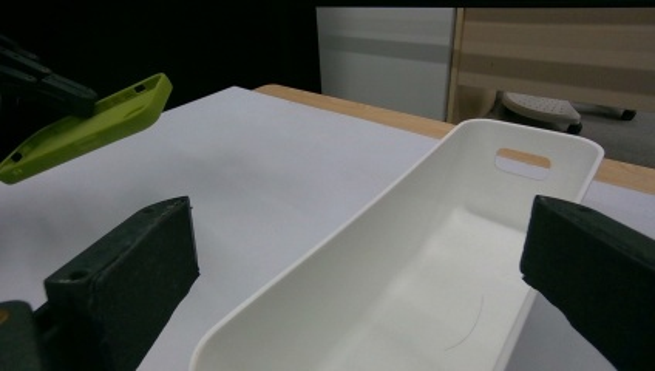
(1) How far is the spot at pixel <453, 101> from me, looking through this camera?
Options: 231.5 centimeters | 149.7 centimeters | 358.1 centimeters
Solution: 149.7 centimeters
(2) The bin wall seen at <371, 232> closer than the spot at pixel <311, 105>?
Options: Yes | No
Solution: Yes
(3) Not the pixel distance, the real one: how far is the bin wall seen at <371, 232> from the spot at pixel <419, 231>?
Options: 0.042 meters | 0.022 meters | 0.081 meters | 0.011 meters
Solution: 0.081 meters
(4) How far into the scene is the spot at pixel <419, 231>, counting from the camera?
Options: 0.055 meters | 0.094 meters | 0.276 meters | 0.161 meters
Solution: 0.276 meters
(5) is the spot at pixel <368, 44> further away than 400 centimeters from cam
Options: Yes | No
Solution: No
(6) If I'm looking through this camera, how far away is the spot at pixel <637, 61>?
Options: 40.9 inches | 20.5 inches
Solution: 40.9 inches
